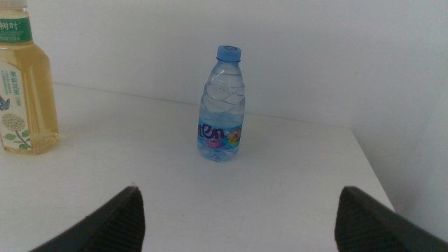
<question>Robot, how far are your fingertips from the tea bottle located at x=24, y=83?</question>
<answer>The tea bottle located at x=24, y=83 is 37.1 cm away.</answer>
